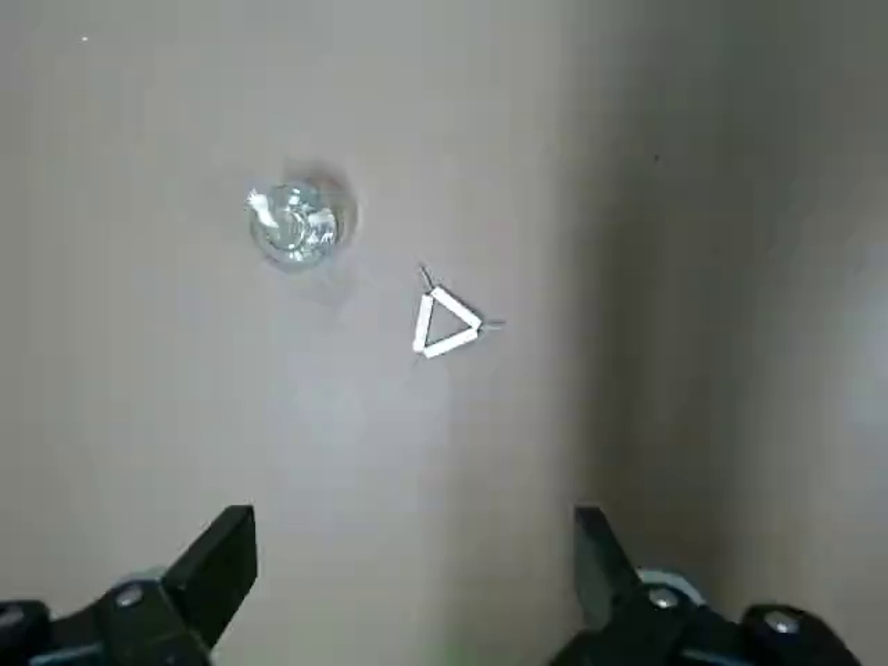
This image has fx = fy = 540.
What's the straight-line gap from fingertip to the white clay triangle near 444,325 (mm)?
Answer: roughly 382 millimeters
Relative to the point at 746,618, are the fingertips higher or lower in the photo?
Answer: higher
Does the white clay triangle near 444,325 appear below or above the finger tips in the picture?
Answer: above
